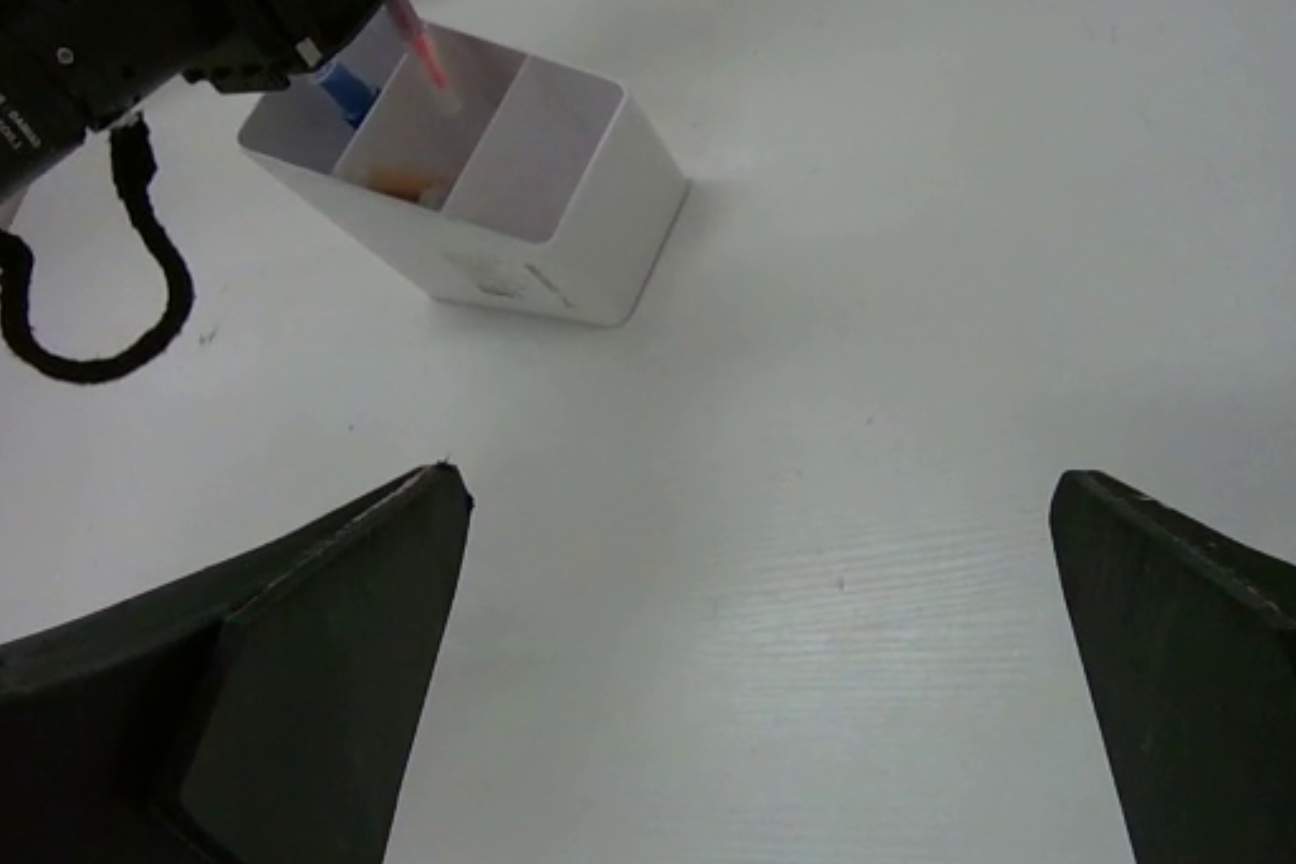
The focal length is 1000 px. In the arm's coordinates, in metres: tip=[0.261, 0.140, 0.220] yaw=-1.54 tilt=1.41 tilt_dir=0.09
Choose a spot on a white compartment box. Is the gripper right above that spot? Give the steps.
White compartment box: at (559, 233)
Where the gripper would land: (1020, 740)
Offset right in the picture ≈ -0.157 m
Offset up in the picture ≈ 0.207 m
Picture right, in the arm's axes = (cos(yaw), sin(yaw)) = (cos(-1.54), sin(-1.54)) = (0.031, -1.000)
Picture up, in the arm's axes = (-sin(yaw), cos(yaw)) = (1.000, 0.031)
Move = offset right · picture right + offset up · picture up = -0.157 · (0.031, -1.000) + 0.207 · (1.000, 0.031) = (0.202, 0.163) m
Target = tip + move = (0.261, 0.140) + (0.202, 0.163) = (0.463, 0.303) m
Distance to move = √(0.202² + 0.163²) = 0.260 m
Lined up (within 0.02 m)? 0.260 ≥ 0.02, so no
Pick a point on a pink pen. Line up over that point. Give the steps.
Pink pen: at (413, 29)
Where the gripper would land: (1020, 740)
Offset right in the picture ≈ -0.217 m
Offset up in the picture ≈ 0.310 m
Picture right, in the arm's axes = (cos(yaw), sin(yaw)) = (cos(-1.54), sin(-1.54)) = (0.031, -1.000)
Picture up, in the arm's axes = (-sin(yaw), cos(yaw)) = (1.000, 0.031)
Move = offset right · picture right + offset up · picture up = -0.217 · (0.031, -1.000) + 0.310 · (1.000, 0.031) = (0.303, 0.227) m
Target = tip + move = (0.261, 0.140) + (0.303, 0.227) = (0.564, 0.367) m
Distance to move = √(0.303² + 0.227²) = 0.379 m
Lined up to begin with (within 0.02 m)? 0.379 ≥ 0.02, so no
